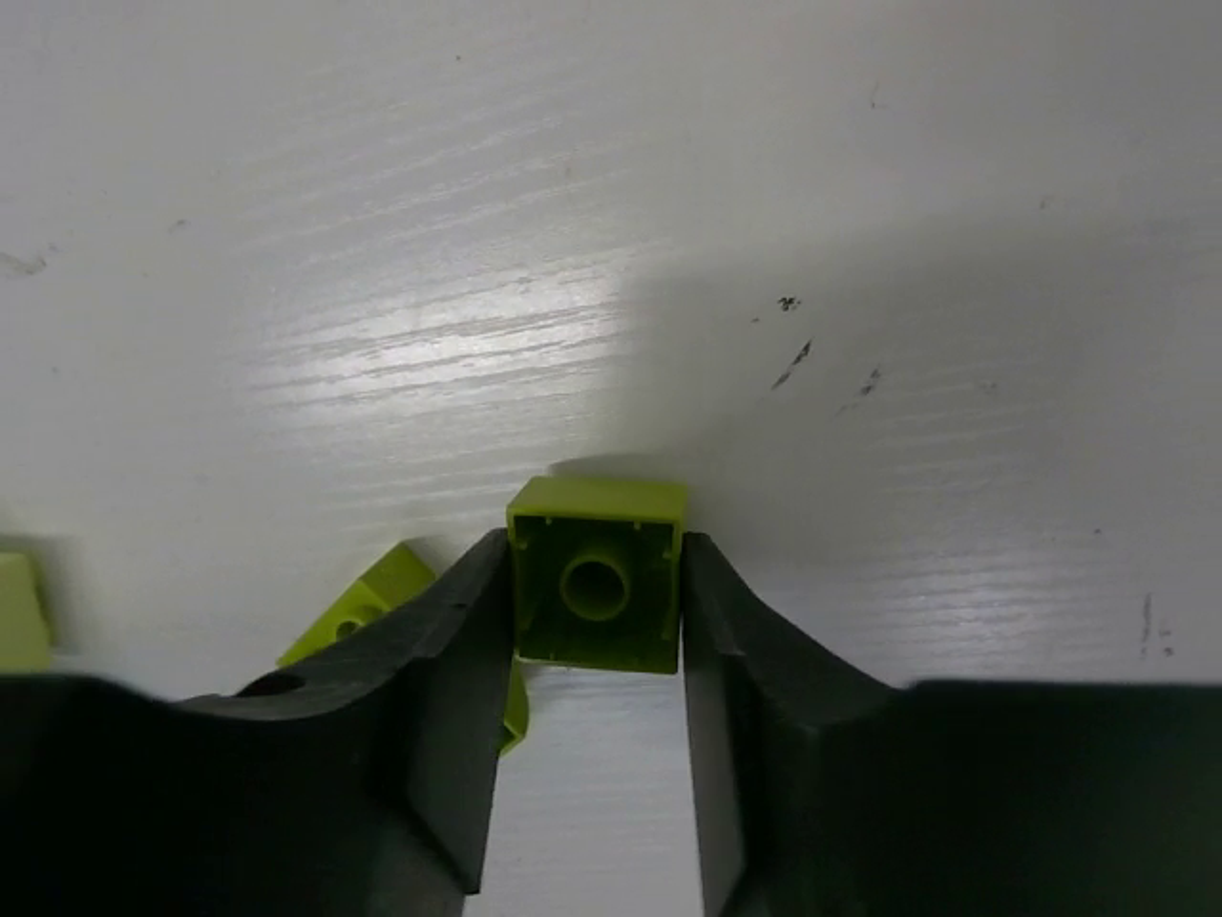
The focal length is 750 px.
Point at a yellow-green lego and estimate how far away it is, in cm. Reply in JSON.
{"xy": [596, 543], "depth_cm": 13.8}
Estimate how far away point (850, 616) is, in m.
0.154
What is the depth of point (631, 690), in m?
0.167
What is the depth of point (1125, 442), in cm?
13.6
